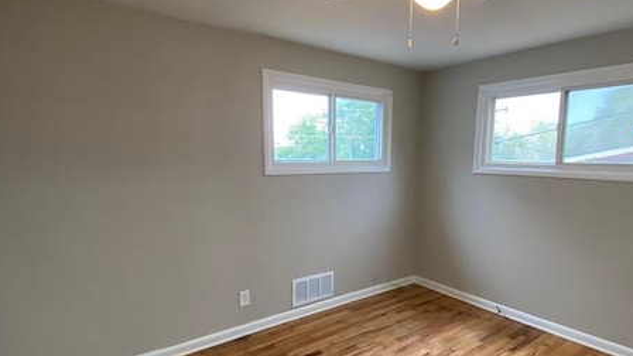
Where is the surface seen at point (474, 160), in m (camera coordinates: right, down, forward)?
(1.52, -0.17, 3.57)

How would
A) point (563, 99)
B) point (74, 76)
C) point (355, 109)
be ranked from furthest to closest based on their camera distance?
point (355, 109) > point (563, 99) > point (74, 76)

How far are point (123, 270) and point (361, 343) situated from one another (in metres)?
1.76

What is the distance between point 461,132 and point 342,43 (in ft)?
4.82

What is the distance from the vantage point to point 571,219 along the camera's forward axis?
284 cm

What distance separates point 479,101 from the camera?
3514mm

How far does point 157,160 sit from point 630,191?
3.25 m

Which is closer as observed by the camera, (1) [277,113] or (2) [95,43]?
(2) [95,43]

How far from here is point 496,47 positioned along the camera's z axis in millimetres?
3086

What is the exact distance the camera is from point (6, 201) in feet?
7.26

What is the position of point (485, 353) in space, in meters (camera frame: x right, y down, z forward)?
(1.26, 1.31, 2.66)

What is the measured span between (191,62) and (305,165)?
1169 millimetres

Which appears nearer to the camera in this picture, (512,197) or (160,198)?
(160,198)

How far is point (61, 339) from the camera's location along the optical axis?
93.5 inches

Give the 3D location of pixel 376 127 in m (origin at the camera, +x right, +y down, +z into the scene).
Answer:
(0.62, -0.50, 3.89)

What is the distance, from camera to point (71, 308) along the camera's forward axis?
240cm

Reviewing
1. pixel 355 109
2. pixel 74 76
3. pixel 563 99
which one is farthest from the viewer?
pixel 355 109

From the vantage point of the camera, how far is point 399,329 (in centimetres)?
309

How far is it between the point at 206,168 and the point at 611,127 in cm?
298

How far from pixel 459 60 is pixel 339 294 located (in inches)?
97.6

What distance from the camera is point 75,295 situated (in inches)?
94.6

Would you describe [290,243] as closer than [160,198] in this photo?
No

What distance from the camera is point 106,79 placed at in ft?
8.09
